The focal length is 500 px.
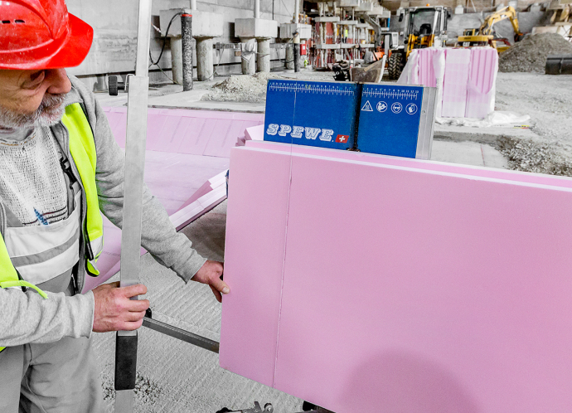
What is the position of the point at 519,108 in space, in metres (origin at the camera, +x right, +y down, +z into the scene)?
(4.94, -2.05, 11.03)

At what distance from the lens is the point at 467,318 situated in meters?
1.18

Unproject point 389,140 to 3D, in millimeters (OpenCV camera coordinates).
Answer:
(266, -167, 1329)

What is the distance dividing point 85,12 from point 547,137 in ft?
29.6

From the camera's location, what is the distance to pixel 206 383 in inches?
98.9

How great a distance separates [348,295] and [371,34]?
32750mm

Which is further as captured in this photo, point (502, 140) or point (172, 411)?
point (502, 140)

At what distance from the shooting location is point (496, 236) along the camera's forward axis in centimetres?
112

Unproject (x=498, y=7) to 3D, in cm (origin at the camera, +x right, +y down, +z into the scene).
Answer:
(1569, -1456, 3903)

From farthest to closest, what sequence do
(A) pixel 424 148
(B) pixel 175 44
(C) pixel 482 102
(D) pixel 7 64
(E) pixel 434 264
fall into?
(B) pixel 175 44, (C) pixel 482 102, (A) pixel 424 148, (E) pixel 434 264, (D) pixel 7 64

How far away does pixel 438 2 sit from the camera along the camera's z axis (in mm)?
41258

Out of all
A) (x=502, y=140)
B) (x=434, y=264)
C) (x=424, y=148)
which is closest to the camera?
(x=434, y=264)

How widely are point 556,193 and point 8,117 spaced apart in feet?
3.99

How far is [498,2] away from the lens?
39.7 metres

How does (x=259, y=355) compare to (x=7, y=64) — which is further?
(x=259, y=355)

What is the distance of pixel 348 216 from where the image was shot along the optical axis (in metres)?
1.28

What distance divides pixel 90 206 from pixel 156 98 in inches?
369

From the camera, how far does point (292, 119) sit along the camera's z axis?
57.9 inches

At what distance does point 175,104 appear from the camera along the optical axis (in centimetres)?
895

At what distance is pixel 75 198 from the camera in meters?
1.37

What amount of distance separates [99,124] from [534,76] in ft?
69.7

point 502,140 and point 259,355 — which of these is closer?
point 259,355

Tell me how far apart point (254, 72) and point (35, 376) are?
17.1 meters
